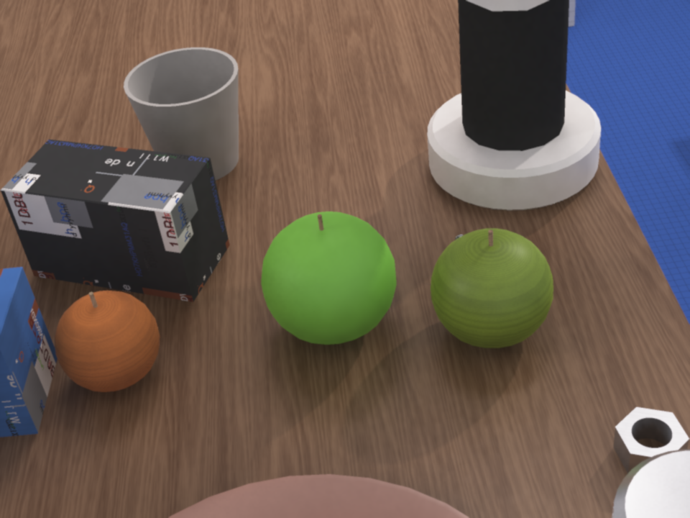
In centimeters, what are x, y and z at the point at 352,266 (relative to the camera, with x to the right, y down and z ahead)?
(0.4, 0.4, 58.6)

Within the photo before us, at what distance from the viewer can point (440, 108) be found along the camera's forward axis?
0.761m

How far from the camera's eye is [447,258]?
0.594 meters

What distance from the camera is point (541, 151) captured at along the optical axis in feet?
2.315

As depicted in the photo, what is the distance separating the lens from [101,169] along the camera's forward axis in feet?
2.202

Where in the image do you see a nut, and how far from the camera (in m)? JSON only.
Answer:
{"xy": [647, 429], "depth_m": 0.548}

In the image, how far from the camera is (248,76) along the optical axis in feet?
2.946

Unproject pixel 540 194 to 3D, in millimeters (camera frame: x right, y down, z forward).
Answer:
(133, -44, 702)

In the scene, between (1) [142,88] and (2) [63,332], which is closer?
(2) [63,332]

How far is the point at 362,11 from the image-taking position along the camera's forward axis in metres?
0.971

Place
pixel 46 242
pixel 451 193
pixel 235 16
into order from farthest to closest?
pixel 235 16 → pixel 451 193 → pixel 46 242

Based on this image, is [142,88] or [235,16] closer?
[142,88]

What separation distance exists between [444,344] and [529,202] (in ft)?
0.458

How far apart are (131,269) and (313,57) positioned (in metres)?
0.322

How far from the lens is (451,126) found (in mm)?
741

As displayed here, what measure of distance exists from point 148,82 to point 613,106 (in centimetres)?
182.2

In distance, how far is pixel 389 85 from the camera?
2.828 ft

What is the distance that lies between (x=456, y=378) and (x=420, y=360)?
0.086ft
